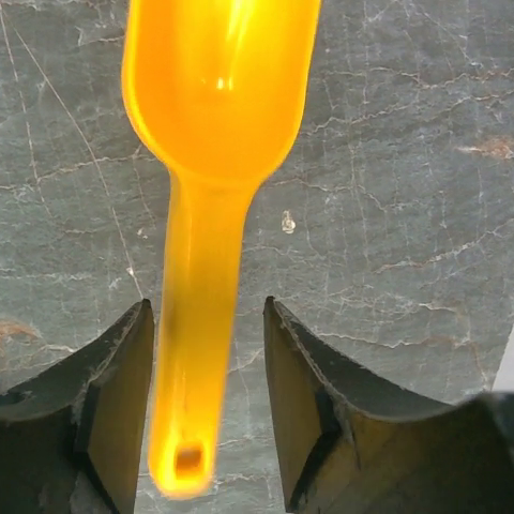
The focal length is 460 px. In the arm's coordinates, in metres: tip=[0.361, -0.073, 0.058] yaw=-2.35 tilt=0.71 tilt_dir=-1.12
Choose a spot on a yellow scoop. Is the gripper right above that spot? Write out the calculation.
Yellow scoop: at (217, 86)
Spot straight below the gripper: (201, 301)
Gap right in the image: about 0.004 m
Gap up in the image: about 0.069 m
Image right, in the arm's axes = (cos(yaw), sin(yaw)) = (cos(-2.35), sin(-2.35)) = (-0.703, -0.711)
Image up, in the arm's axes = (-sin(yaw), cos(yaw)) = (0.711, -0.703)
Move = gap right * image right + gap up * image up = 0.004 * (-0.703, -0.711) + 0.069 * (0.711, -0.703) = (0.046, -0.051) m
Goal = tip + move = (0.361, -0.073) + (0.046, -0.051) = (0.407, -0.124) m
Distance to move = sqrt(0.046^2 + (-0.051)^2) = 0.069 m
Lined up (within 0.02 m)? 0.069 >= 0.02, so no
